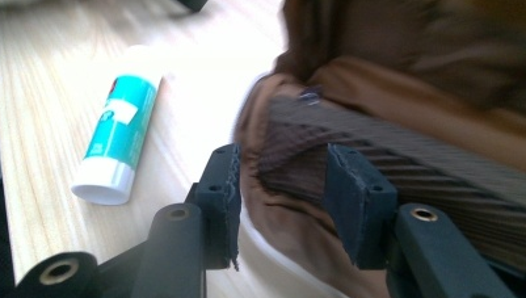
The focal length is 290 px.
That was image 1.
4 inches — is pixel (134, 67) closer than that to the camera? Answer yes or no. No.
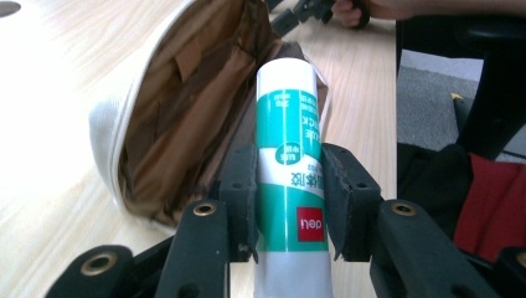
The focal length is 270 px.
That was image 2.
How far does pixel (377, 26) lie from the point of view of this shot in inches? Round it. About 15 inches.
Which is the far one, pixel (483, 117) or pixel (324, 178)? Farther: pixel (483, 117)
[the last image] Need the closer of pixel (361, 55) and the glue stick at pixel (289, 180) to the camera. The glue stick at pixel (289, 180) is the nearer one.
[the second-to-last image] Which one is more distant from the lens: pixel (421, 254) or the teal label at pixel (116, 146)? I'd go with the teal label at pixel (116, 146).
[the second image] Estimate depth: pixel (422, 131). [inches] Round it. The depth is 45 inches.
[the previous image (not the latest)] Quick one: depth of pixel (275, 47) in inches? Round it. 9 inches, roughly.
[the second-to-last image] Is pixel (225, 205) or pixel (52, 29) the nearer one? It looks like pixel (225, 205) is nearer.
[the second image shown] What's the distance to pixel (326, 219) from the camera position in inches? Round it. It's 4 inches away.
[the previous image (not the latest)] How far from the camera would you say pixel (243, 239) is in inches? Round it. I'd estimate 5 inches.
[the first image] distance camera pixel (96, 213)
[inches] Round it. Roughly 6 inches.
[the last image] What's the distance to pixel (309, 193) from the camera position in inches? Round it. Estimated at 4 inches.
